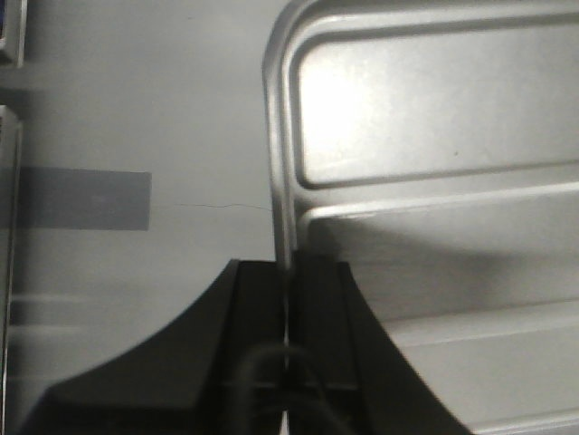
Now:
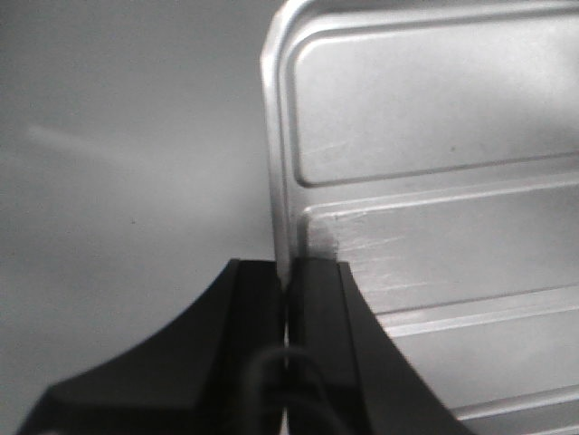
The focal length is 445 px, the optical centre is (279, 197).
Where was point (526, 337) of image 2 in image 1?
[551, 351]
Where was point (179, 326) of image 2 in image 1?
on the gripper
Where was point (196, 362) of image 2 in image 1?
on the gripper
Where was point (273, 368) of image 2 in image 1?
on the gripper
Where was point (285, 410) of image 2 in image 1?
on the gripper
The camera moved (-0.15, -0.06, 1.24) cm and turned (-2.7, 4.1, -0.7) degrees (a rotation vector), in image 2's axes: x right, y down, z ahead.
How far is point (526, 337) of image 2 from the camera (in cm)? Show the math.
Match in image 1: (551, 351)
Lens distortion: small
With the camera's turn undone = (551, 351) rotated by (2.7, -4.1, 0.7) degrees = (504, 325)
Disparity in x = 504 - 526 = -22 px
Pixels from centre = 504 - 279 = 225 px
Depth = (focal length · move right - pixels from centre · move ahead) / disparity = (445 · (-0.15) - 225 · 1.24) / (-22) = (-66.75 - 279) / (-22) = -345.75 / (-22) = 15.7 cm
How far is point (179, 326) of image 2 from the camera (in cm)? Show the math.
Match in image 1: it moves with the camera, so can't triangulate
Depth by eye ≈ 8.3 cm
